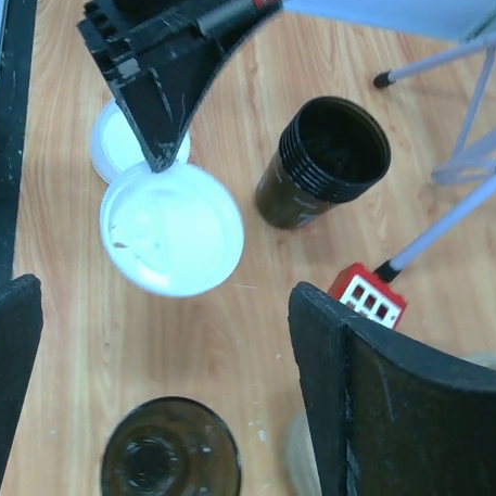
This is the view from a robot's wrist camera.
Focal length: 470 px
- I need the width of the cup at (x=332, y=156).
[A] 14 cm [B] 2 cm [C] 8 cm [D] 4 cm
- C
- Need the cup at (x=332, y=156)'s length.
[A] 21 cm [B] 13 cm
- B
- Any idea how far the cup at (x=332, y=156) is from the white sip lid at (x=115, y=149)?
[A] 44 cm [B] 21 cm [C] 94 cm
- B
